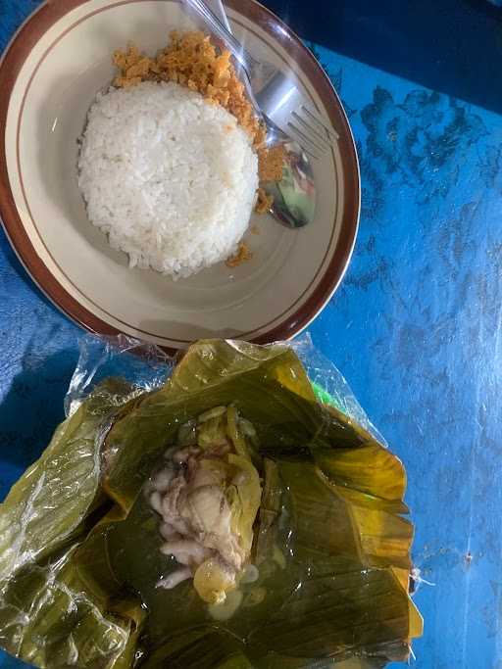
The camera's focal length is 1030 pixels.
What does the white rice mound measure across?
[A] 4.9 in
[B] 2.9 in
A
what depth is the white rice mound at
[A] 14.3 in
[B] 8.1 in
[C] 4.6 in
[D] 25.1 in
D
